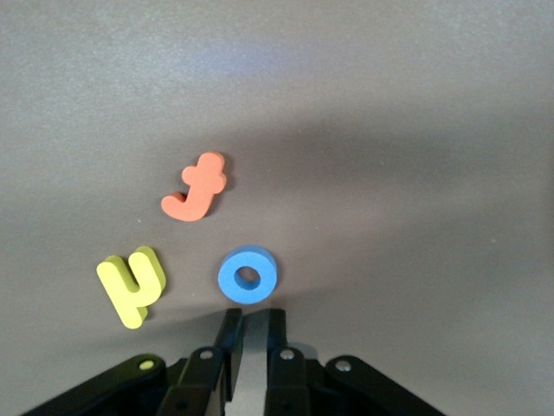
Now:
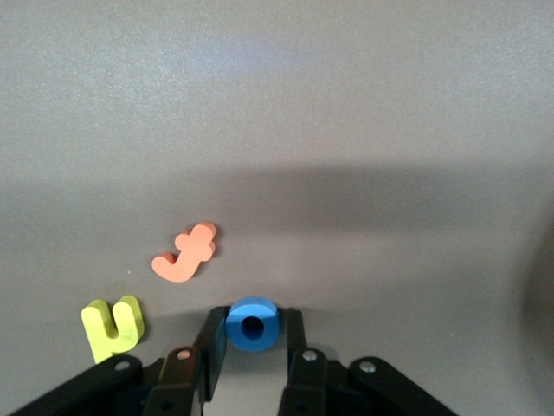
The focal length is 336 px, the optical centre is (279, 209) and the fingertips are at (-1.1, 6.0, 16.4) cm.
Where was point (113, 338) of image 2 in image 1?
[135, 292]
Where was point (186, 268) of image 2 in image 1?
[199, 203]
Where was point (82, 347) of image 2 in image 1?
[105, 308]
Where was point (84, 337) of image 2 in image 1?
[105, 296]
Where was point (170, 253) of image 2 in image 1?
[178, 192]
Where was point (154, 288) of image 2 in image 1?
[168, 233]
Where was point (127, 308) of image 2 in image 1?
[144, 258]
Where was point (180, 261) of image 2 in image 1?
[191, 197]
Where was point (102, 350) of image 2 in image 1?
[126, 307]
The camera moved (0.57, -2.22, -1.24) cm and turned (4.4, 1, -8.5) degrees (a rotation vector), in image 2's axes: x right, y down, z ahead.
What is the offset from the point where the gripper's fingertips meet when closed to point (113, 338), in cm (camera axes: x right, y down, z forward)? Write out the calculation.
Match in image 1: (135, 292)
Lens distortion: small
With the camera's turn undone = (135, 292) rotated by (-4.4, -1, 8.5) degrees = (112, 297)
Parallax in y = 297 - 338 = -41 px
Pixels from centre = 297 - 209 = 88 px
Depth = (focal length * move down - pixels from centre * move ahead) / parallax = (336 * (-2.22) - 88 * (-1.24)) / (-41) = (-745.92 - (-109.12)) / (-41) = -636.8 / (-41) = 15.5 cm
Right of the camera = (x - centre x) * depth / focal length = (113 - 279) * 15.5 / 336 = -7.7 cm
Down from the camera = (y - centre y) * depth / focal length = (338 - 209) * 15.5 / 336 = 6.0 cm
Offset = (right, down, depth) - fingertips = (-7.7, 6.0, 15.5) - (-1.1, 6.0, 16.4) = (-6.6, 0.0, -0.9) cm
Would closing now pinch that exact spot? no
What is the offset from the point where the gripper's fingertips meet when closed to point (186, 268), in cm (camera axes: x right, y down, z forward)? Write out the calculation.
Match in image 1: (199, 203)
Lens distortion: small
With the camera's turn undone = (199, 203) rotated by (-4.4, -1, 8.5) degrees = (193, 216)
Parallax in y = 216 - 268 = -52 px
Pixels from centre = 216 - 209 = 7 px
Depth = (focal length * move down - pixels from centre * move ahead) / parallax = (336 * (-2.22) - 7 * (-1.24)) / (-52) = (-745.92 - (-8.68)) / (-52) = -737.24 / (-52) = 14.2 cm
Right of the camera = (x - centre x) * depth / focal length = (186 - 279) * 14.2 / 336 = -3.9 cm
Down from the camera = (y - centre y) * depth / focal length = (268 - 209) * 14.2 / 336 = 2.5 cm
Offset = (right, down, depth) - fingertips = (-3.9, 2.5, 14.2) - (-1.1, 6.0, 16.4) = (-2.8, -3.5, -2.2) cm
Would closing now pinch that exact spot? no
